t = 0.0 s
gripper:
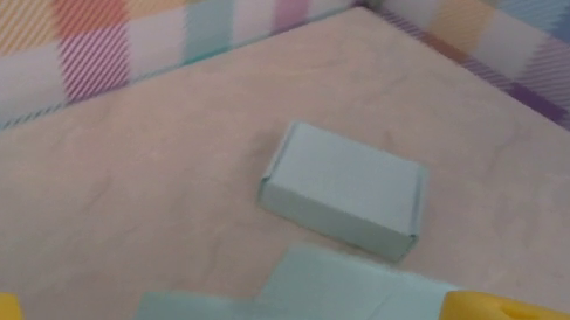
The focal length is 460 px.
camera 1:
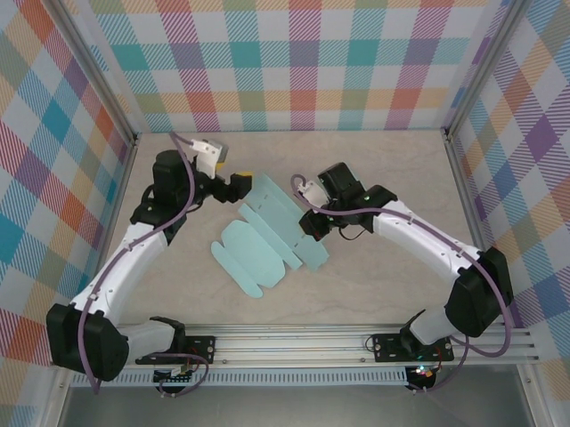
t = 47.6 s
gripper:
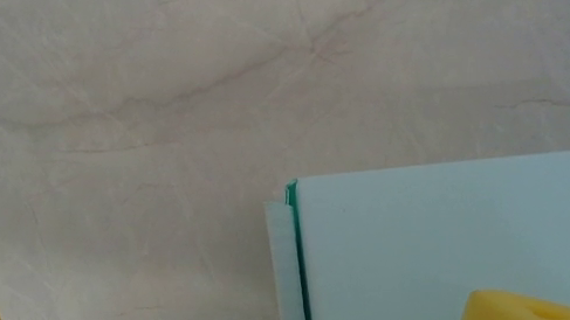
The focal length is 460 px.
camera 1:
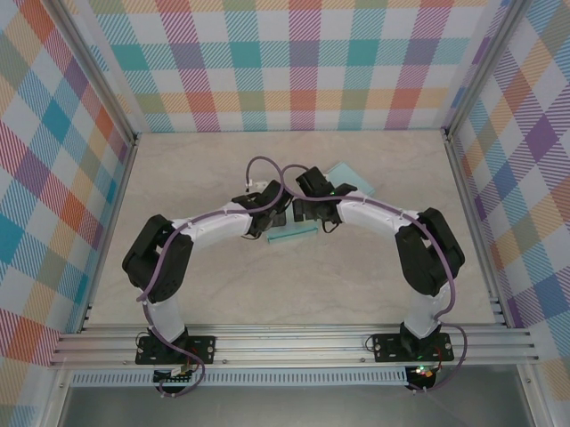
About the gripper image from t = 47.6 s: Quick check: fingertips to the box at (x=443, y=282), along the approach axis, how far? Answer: Approximately 0.007 metres.
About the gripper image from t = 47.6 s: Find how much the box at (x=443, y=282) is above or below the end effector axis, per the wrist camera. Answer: It's 0.002 metres up.
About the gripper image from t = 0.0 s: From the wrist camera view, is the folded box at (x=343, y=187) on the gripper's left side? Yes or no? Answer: no
